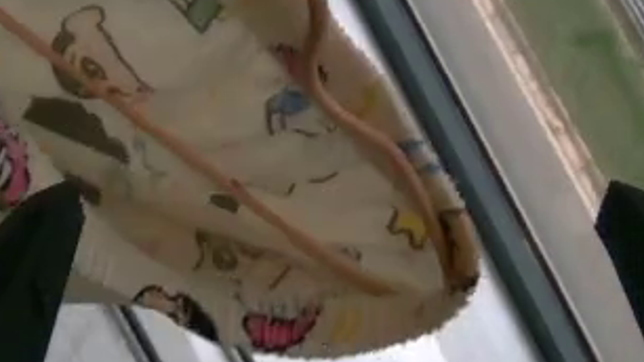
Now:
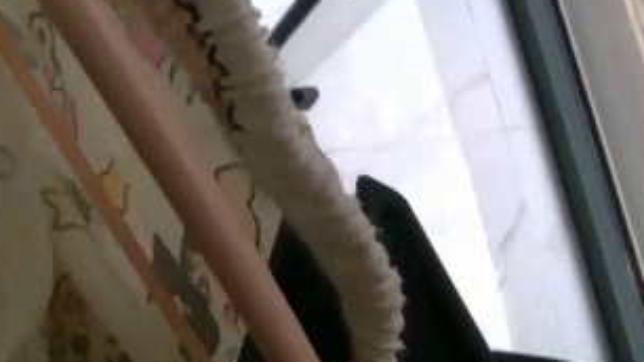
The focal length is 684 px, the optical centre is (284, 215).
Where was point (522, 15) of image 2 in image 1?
[379, 23]
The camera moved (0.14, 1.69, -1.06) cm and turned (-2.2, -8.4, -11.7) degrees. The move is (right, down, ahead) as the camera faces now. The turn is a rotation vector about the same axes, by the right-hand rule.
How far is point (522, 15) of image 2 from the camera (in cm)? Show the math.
Match in image 1: (379, 23)
Lens distortion: small
With the camera's turn undone = (379, 23) rotated by (2.2, 8.4, 11.7) degrees = (527, 22)
Shift in y = 22 − 15 = 7 px, too small to triangulate
Depth by eye ≈ 121.1 cm
